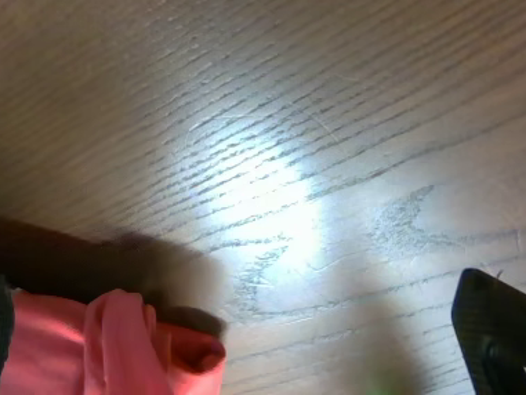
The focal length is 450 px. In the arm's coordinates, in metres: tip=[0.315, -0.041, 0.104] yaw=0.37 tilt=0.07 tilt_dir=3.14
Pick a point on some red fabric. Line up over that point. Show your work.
Red fabric: at (97, 348)
Spot straight below the gripper: (247, 119)
Error right in the image ≈ -0.071 m
Error up in the image ≈ -0.110 m
Image right, in the arm's axes = (cos(yaw), sin(yaw)) = (cos(0.37), sin(0.37)) = (0.932, 0.362)
Image up, in the arm's axes = (-sin(yaw), cos(yaw)) = (-0.362, 0.932)
Move = error right × image right + error up × image up = -0.071 × (0.932, 0.362) + (-0.110) × (-0.362, 0.932) = (-0.026, -0.128) m
Goal = tip + move = (0.315, -0.041) + (-0.026, -0.128) = (0.289, -0.169) m
Distance to move = √((-0.026)² + (-0.128)²) = 0.131 m
Already lined up (within 0.02 m)? 0.131 ≥ 0.02, so no
